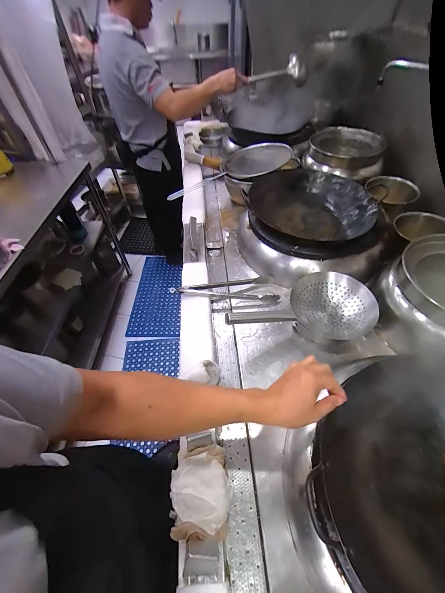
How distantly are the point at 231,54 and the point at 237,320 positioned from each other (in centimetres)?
263.0

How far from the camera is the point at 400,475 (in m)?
0.476

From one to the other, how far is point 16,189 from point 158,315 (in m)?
1.042

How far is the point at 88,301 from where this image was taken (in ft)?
4.981

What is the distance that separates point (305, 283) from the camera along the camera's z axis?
79.6 cm

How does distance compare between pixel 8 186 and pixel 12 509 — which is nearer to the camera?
pixel 12 509

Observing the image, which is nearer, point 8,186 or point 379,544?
point 379,544

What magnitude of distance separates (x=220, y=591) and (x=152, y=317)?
147.5 cm

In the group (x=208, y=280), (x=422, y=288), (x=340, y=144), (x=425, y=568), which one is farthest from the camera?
(x=340, y=144)

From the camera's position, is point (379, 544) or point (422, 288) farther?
point (422, 288)

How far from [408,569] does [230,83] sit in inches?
61.15

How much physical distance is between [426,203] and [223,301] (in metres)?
1.020

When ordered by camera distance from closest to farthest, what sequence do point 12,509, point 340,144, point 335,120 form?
1. point 12,509
2. point 340,144
3. point 335,120

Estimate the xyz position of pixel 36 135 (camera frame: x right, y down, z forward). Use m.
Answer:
(-1.026, -0.891, 1.381)

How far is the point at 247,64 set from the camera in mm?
1837

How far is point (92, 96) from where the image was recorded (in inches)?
74.17

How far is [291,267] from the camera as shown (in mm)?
856

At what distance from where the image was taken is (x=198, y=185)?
1065 millimetres

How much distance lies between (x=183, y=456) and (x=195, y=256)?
629mm

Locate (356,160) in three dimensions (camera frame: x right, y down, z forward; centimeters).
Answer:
(57.2, -58.4, 107.1)

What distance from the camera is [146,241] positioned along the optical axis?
229.1 cm

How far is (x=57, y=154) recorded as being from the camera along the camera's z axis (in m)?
1.497

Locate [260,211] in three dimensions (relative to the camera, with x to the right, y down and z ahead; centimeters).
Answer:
(15.1, -34.4, 100.6)
